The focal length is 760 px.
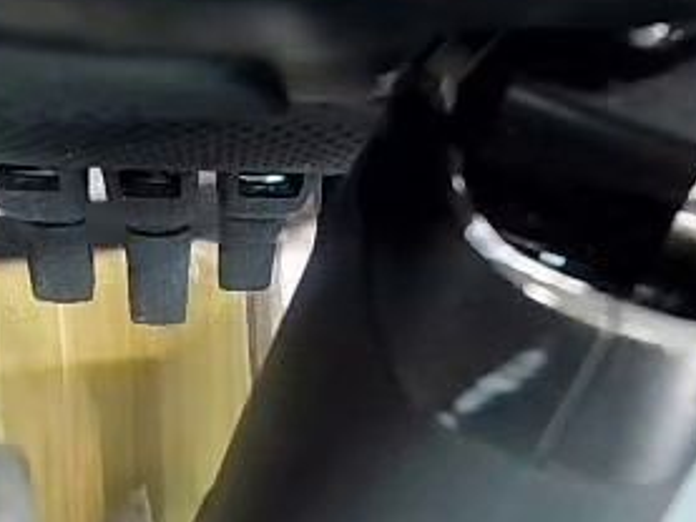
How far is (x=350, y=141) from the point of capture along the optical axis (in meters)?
0.081

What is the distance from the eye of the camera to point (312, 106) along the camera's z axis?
0.071 metres

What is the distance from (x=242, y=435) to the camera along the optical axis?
79 millimetres

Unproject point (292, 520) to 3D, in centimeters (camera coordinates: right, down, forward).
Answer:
(-0.5, 2.4, 6.9)

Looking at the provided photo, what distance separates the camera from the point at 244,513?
0.075 meters

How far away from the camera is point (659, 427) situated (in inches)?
2.32

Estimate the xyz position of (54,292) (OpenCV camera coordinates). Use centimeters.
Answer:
(-6.1, 0.6, 15.1)

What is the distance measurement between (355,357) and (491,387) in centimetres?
1.1

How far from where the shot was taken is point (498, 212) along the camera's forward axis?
0.207 feet

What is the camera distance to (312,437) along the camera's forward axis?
67mm

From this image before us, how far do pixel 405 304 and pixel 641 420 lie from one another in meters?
0.019

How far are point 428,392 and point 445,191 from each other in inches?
0.60

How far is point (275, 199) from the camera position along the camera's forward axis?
129mm

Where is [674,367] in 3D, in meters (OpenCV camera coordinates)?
(0.022, 0.008, 0.057)

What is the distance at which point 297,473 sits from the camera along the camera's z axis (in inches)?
2.70
